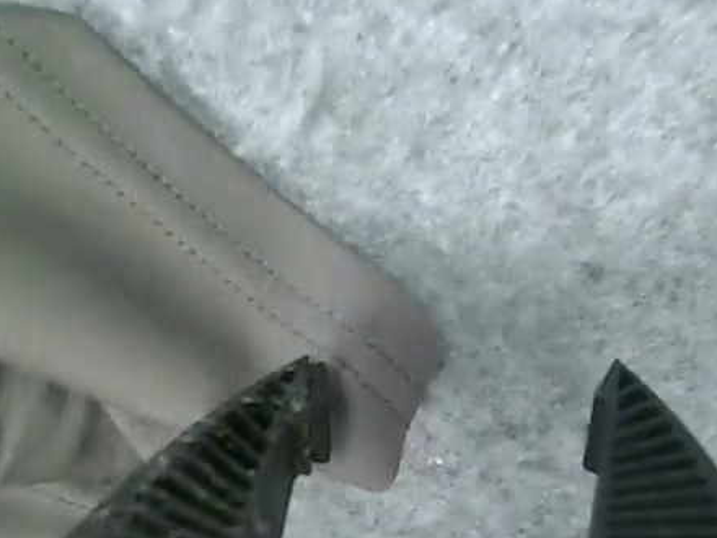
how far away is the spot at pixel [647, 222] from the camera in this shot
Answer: 14.1cm
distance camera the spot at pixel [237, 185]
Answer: 14.1cm
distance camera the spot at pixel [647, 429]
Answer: 10.7cm
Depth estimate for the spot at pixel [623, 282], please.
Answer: 14.7cm
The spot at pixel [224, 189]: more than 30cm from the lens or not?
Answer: no
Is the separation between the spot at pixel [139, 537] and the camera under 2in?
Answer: no
